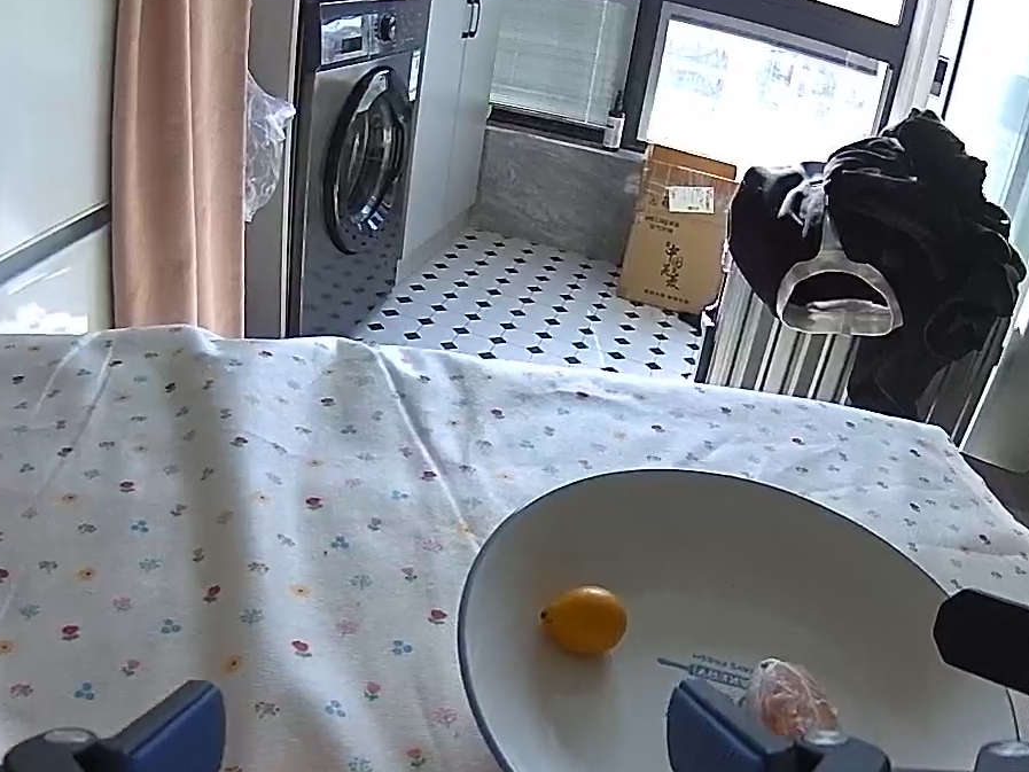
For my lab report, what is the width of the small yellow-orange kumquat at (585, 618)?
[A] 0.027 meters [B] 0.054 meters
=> A
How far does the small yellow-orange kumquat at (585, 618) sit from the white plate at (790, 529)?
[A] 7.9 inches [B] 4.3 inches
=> B
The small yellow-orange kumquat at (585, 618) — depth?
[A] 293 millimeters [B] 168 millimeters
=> A
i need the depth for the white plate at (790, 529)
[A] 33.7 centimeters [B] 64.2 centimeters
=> A
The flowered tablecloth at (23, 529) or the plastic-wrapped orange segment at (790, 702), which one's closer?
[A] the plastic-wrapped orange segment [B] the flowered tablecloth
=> A
